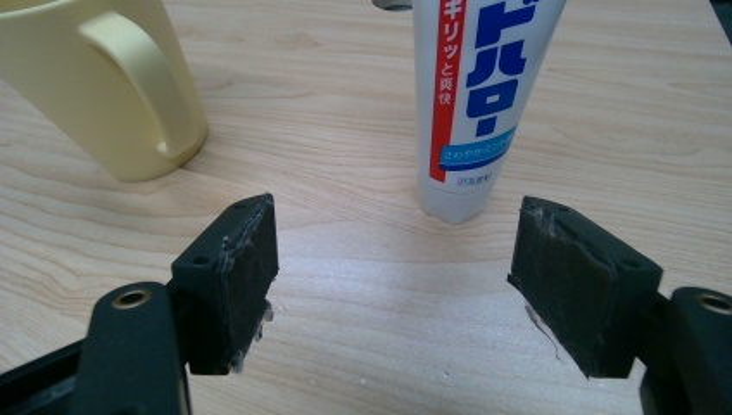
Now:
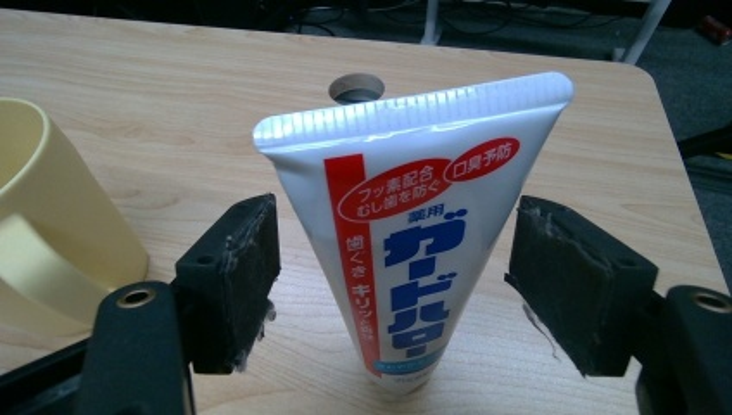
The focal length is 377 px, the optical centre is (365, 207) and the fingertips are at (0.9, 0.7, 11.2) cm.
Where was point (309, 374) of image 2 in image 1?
[366, 208]
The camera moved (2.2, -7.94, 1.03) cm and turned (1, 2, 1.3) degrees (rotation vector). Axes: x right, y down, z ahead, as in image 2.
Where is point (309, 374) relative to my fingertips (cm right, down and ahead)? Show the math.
In image 1: (366, 208)
Lens distortion: small
Corrected for the turn = (366, 208) rotated by (-1, -2, -1.3) degrees = (353, 215)
Disparity in y = 215 - 374 = -159 px
Pixels from centre = 215 - 207 = 8 px
Depth = (focal length × move down - pixels from centre × move ahead) / disparity = (377 × (-7.94) - 8 × 1.03) / (-159) = (-2993.38 - 8.24) / (-159) = -3001.62 / (-159) = 18.9 cm
Right of the camera = (x - centre x) × depth / focal length = (309 - 365) × 18.9 / 377 = -2.8 cm
Down from the camera = (y - centre y) × depth / focal length = (374 - 207) × 18.9 / 377 = 8.4 cm
Offset = (right, down, depth) - fingertips = (-2.8, 8.4, 18.9) - (0.9, 0.7, 11.2) = (-3.7, 7.7, 7.7) cm
Is that point where the fingertips would close? no
